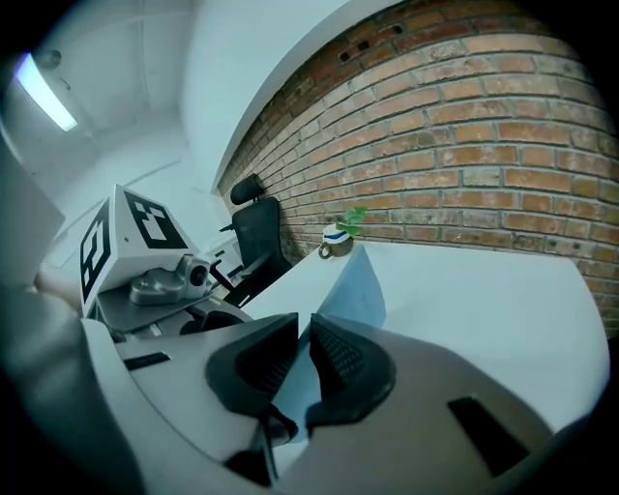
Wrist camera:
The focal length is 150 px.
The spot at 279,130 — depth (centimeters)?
63.9 cm

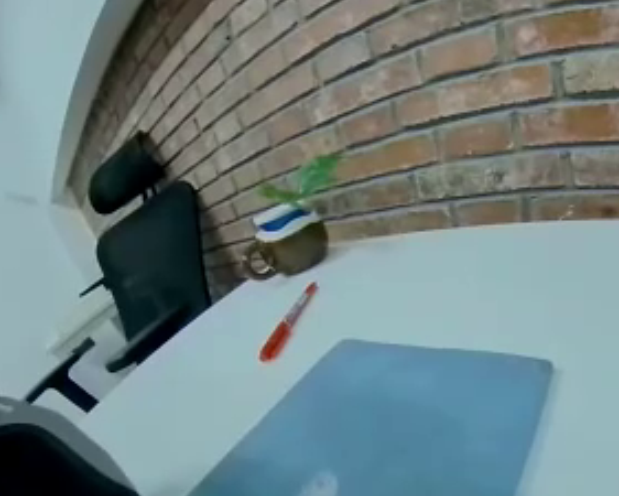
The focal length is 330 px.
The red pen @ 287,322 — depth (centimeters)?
33.1 cm

